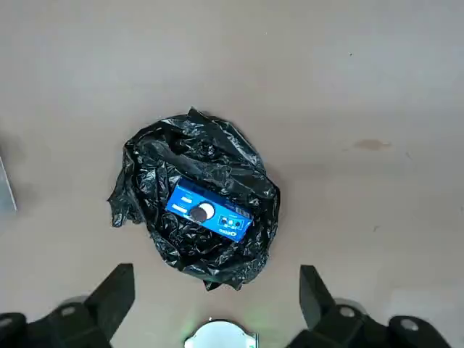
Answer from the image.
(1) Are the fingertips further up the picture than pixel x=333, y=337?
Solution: Yes.
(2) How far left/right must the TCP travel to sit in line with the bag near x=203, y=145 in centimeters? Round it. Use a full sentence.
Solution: To be in line with the bag, the fingertips should slide 5cm left.
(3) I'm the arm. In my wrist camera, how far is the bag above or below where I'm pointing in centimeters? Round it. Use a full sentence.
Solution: The up/down offset of the bag from the tool axis, in the gripper's own frame, is 6cm up.
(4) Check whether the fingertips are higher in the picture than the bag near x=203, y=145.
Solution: No.
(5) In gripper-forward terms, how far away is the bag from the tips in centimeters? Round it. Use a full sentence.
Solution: The forward distance from the fingertips along the gripper's pointing direction to the bag is 37cm.
